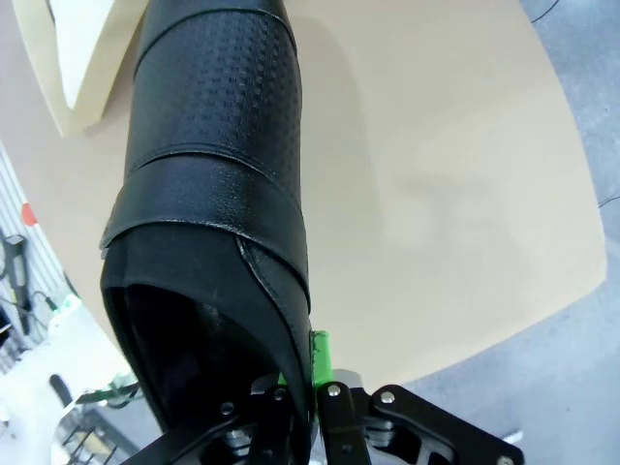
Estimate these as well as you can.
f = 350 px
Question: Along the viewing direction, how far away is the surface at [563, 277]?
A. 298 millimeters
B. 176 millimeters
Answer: A.

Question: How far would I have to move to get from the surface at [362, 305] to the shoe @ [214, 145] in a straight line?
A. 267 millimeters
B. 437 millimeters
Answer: A.

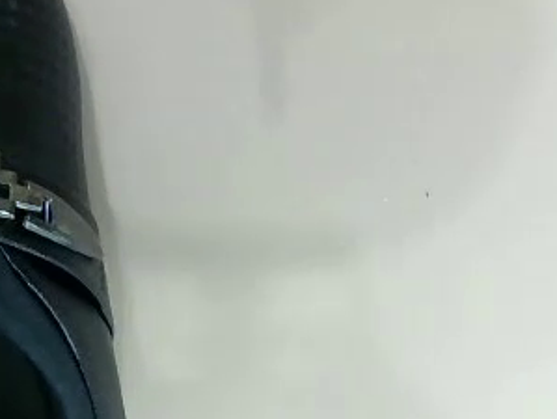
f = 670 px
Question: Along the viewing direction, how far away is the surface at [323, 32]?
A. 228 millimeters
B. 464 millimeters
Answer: A.

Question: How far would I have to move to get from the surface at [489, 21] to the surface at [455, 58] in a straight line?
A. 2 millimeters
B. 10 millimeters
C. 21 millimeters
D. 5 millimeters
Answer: C.

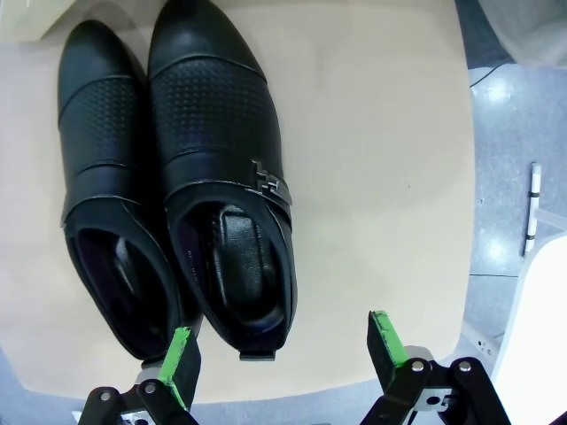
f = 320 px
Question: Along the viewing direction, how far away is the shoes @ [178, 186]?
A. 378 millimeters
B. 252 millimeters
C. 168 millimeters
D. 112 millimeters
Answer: C.

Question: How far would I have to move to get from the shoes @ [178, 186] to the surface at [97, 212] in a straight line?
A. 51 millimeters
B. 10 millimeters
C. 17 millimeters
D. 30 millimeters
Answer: A.

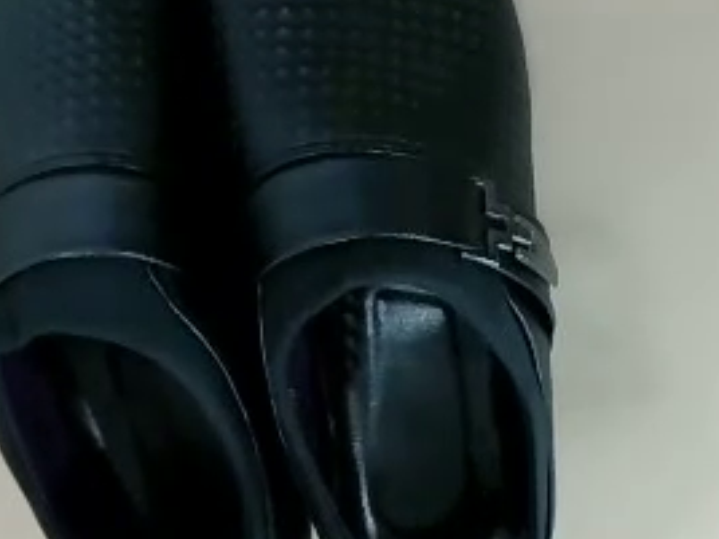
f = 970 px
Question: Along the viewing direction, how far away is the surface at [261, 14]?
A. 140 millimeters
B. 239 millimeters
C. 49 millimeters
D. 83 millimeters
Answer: B.

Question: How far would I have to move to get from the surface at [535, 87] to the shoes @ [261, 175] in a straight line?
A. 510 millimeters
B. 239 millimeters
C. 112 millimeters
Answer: C.

